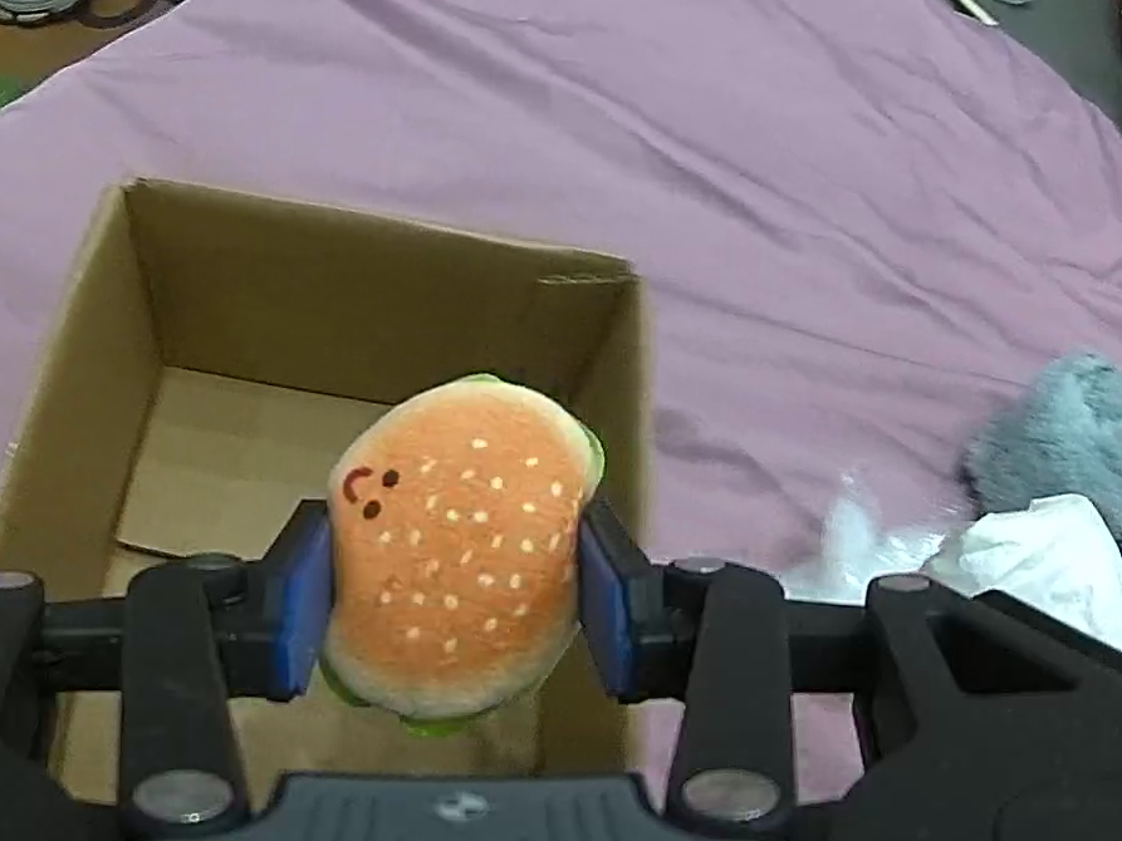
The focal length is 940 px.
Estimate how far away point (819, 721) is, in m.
0.276
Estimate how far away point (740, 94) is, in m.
0.456
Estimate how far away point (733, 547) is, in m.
0.315
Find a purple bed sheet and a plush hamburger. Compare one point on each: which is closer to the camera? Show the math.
Purple bed sheet: pixel (576, 32), depth: about 46.3 cm
Plush hamburger: pixel (456, 502), depth: about 13.2 cm
Compare the depths: 13.2 < 46.3
Closer: plush hamburger
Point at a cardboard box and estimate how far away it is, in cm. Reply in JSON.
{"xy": [226, 343], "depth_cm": 30.6}
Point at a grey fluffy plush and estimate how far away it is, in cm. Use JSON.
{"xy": [1084, 428], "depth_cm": 29.3}
